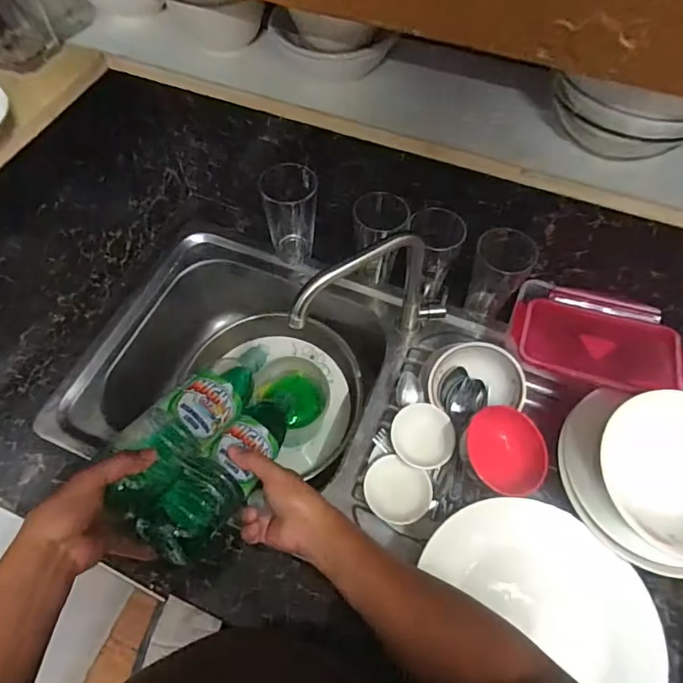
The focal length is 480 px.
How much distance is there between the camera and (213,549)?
593mm

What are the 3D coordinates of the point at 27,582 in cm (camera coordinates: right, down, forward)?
(-25.6, 19.6, 39.1)

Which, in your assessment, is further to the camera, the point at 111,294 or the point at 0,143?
the point at 111,294

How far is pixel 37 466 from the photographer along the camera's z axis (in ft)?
2.123

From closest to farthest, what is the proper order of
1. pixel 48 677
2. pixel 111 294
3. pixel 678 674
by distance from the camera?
pixel 678 674, pixel 111 294, pixel 48 677

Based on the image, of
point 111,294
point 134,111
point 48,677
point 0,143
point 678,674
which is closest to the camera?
point 0,143

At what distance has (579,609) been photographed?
1.615 feet

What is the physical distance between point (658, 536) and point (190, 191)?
85.6 cm

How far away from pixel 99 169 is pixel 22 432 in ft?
1.270

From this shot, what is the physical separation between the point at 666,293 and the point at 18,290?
0.870 meters

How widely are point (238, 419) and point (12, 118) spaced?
0.381 meters

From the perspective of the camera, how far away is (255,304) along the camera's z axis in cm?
93.5

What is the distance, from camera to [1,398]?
0.656 m

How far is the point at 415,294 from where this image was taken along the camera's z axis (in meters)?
0.671

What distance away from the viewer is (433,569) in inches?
19.84

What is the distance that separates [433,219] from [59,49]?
1.585 feet

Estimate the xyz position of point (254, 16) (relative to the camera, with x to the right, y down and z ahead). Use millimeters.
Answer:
(-87, -328, 484)

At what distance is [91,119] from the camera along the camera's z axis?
627 mm

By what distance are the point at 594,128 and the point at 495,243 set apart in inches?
10.32

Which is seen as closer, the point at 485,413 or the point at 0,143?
the point at 0,143

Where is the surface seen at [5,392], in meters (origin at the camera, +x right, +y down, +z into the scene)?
(-0.463, 0.071, 0.659)

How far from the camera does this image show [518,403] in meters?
0.631

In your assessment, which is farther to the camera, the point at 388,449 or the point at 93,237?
the point at 93,237
